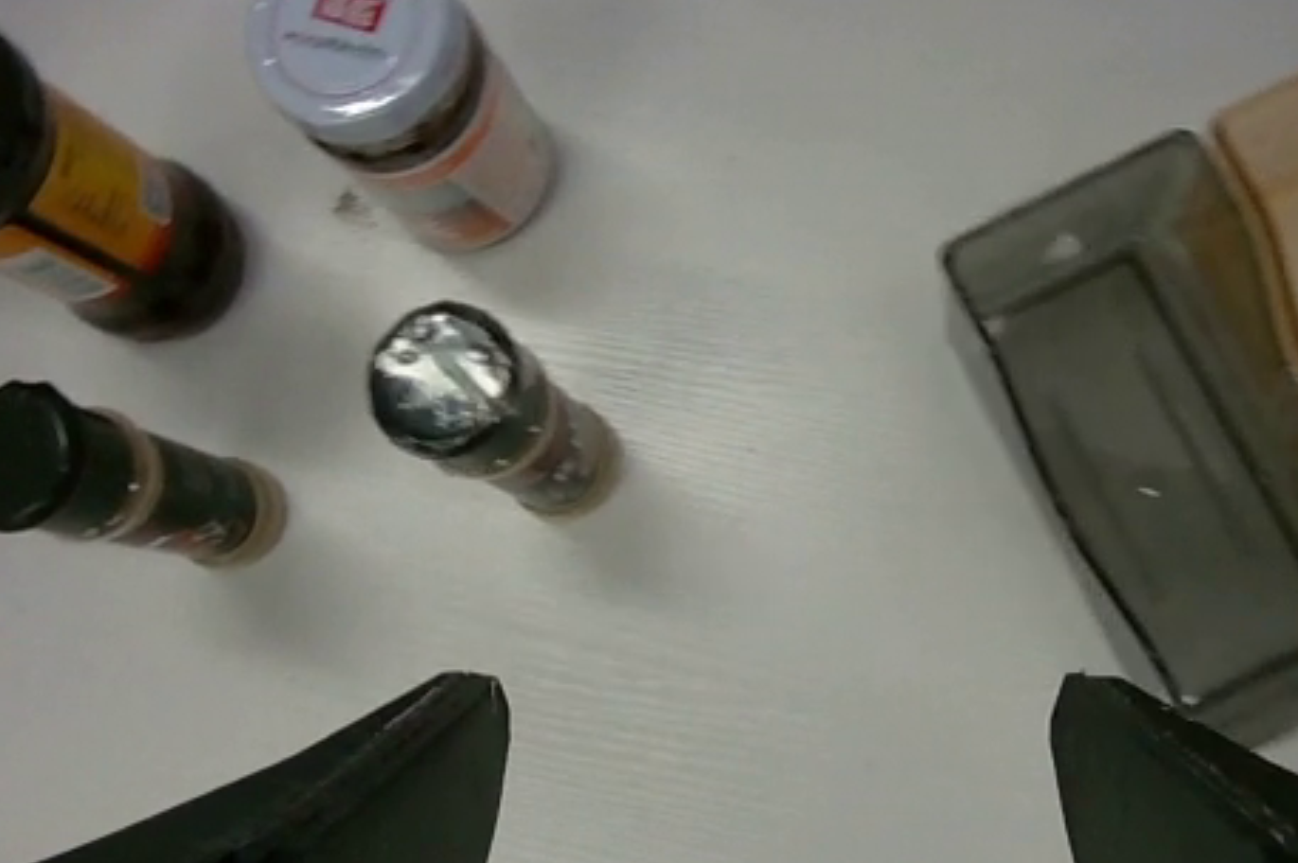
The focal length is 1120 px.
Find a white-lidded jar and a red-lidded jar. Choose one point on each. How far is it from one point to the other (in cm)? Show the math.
White-lidded jar: at (370, 52), depth ~ 30.8 cm
Red-lidded jar: at (4, 171), depth ~ 30.4 cm
Gap across the image ~ 10.5 cm
Depth gap = 30.8 - 30.4 = 0.4 cm
Straight-line distance = sqrt(gap across the image**2 + depth gap**2) = sqrt(10.5**2 + 0.4**2) = 10.5 cm
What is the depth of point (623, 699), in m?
0.370
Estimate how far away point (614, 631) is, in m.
0.373
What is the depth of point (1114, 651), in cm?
35.5
